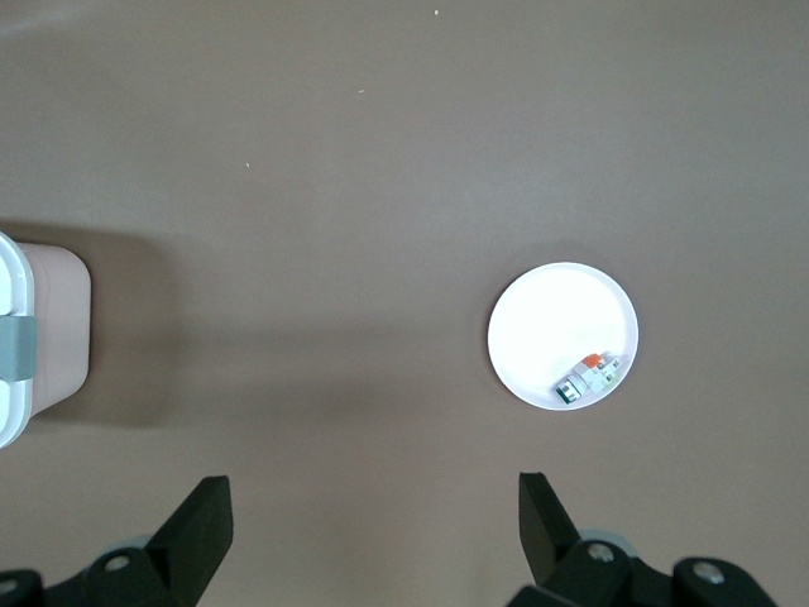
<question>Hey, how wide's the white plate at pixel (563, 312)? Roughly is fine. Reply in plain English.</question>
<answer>The real width of the white plate at pixel (563, 312) is roughly 18cm.</answer>
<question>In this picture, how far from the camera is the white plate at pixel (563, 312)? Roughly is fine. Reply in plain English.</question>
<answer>From the lens, the white plate at pixel (563, 312) is about 61cm away.</answer>
